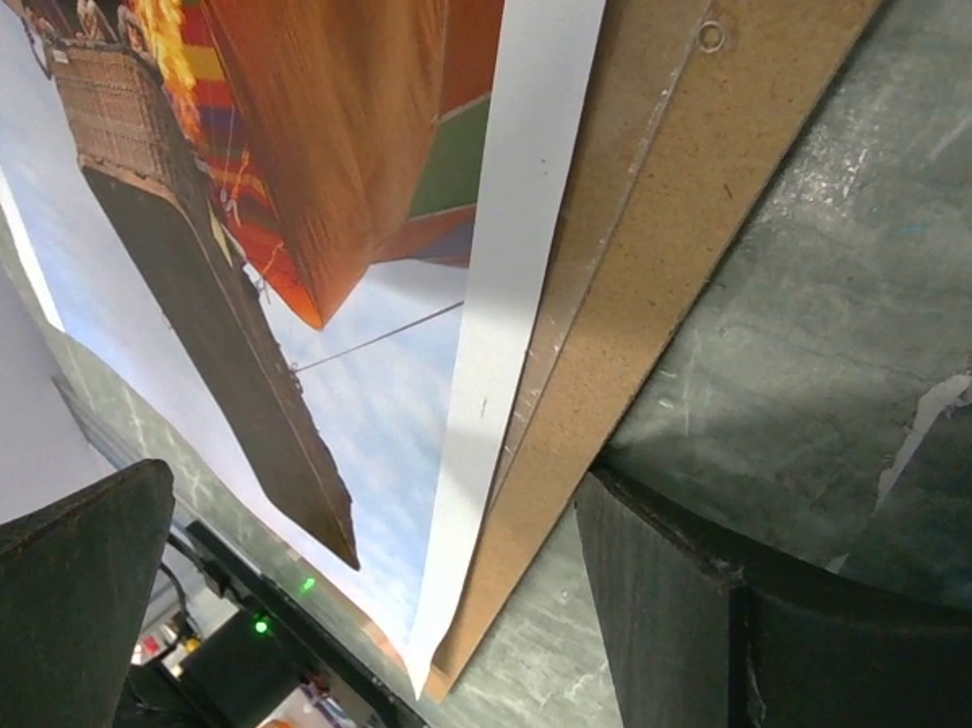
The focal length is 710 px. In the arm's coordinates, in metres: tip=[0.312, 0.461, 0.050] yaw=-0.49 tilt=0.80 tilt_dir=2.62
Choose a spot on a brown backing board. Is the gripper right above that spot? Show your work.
Brown backing board: pixel (750, 85)
Spot straight below the gripper: (468, 401)
Gap right in the picture ≈ 0.034 m
Gap up in the picture ≈ 0.084 m
Picture right, in the arm's axes = (cos(yaw), sin(yaw)) = (cos(-0.49), sin(-0.49)) = (0.882, -0.471)
Picture up, in the arm's axes = (-sin(yaw), cos(yaw)) = (0.471, 0.882)
Move = gap right · picture right + gap up · picture up = 0.034 · (0.882, -0.471) + 0.084 · (0.471, 0.882) = (0.070, 0.058) m
Goal = tip + move = (0.312, 0.461) + (0.070, 0.058) = (0.382, 0.519) m
Length of the move = √(0.070² + 0.058²) = 0.091 m
Lined up (within 0.02 m)? 0.091 ≥ 0.02, so no
